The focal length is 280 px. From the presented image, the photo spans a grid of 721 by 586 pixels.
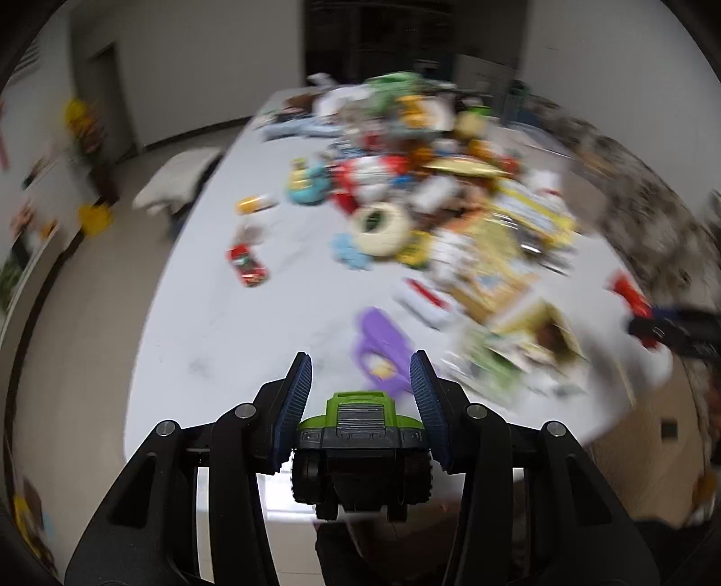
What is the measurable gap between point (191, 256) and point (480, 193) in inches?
15.62

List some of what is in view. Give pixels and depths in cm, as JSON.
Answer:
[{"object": "small red car", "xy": [248, 271], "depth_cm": 30.8}, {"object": "purple toy gun", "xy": [379, 347], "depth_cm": 24.3}, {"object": "green truck", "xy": [361, 417], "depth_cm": 9.4}]

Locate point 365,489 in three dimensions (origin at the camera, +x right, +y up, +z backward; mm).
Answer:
(1, -69, -83)

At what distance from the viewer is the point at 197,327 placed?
27.0 cm

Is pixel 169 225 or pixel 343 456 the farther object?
pixel 169 225

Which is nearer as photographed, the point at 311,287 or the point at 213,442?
the point at 213,442

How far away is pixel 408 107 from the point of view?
258 mm

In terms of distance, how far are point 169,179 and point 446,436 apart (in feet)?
4.889

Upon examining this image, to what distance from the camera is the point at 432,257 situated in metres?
0.285

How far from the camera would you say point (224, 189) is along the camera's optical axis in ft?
1.465

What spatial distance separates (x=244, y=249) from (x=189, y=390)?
0.605 feet

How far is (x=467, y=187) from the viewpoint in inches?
11.87

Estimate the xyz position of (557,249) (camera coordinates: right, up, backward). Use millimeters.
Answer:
(264, 63, -309)

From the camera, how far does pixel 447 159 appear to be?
30.8 centimetres

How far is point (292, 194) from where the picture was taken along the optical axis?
388 millimetres

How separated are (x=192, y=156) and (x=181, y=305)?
135.3 cm

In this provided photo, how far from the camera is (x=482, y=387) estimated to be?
0.233m

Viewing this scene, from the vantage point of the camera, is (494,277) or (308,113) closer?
(494,277)
